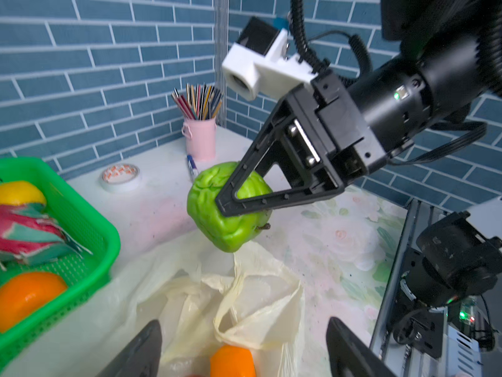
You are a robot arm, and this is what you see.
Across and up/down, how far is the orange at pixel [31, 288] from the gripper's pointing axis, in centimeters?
left: 27.0; down: 12.3

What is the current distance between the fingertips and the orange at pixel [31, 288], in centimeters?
32.8

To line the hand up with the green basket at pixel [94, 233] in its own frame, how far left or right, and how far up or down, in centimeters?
left: 22.7; down: 9.5

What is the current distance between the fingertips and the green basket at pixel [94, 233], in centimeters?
32.8

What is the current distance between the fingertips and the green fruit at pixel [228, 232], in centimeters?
6.8

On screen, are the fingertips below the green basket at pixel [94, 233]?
yes

